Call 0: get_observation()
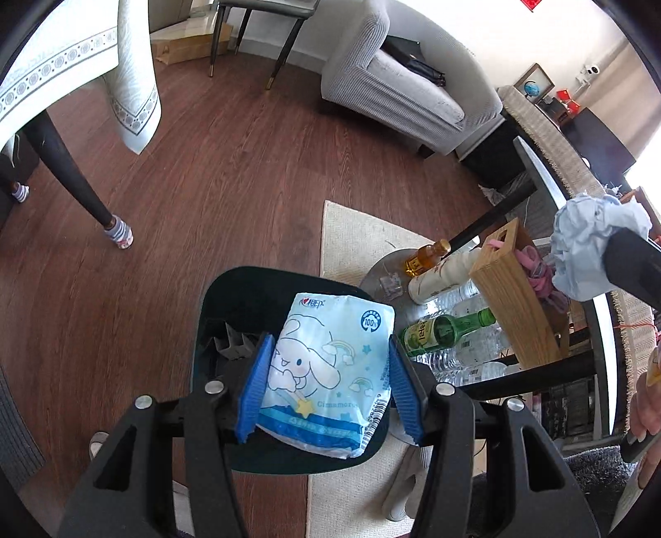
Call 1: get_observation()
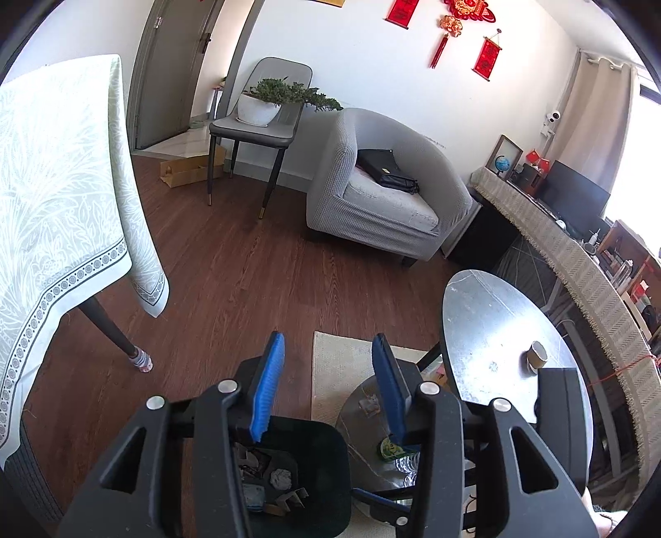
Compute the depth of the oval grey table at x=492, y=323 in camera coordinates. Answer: About 33.7 cm.
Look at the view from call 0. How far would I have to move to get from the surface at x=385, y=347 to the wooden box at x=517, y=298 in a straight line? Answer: Around 28.7 cm.
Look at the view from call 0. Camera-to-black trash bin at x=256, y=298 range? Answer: Looks like 35.3 cm.
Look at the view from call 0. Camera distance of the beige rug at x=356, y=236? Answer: Its depth is about 73.9 cm.
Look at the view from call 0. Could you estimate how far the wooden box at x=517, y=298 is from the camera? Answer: It's 28.0 cm away.
